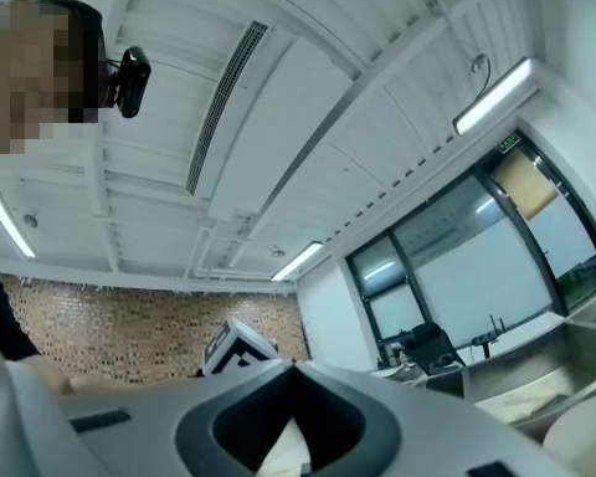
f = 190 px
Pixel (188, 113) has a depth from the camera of 1.33m.
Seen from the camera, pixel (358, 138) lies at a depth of 1.92m.
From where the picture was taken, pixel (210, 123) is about 1.23m away.
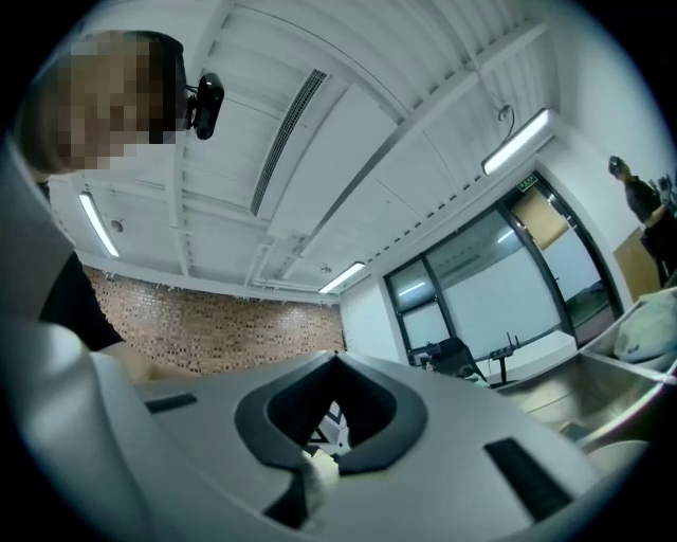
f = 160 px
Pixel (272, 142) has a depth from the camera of 1.04m.
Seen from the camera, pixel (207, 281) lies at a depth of 2.46m.
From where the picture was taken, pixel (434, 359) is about 1.40m away.
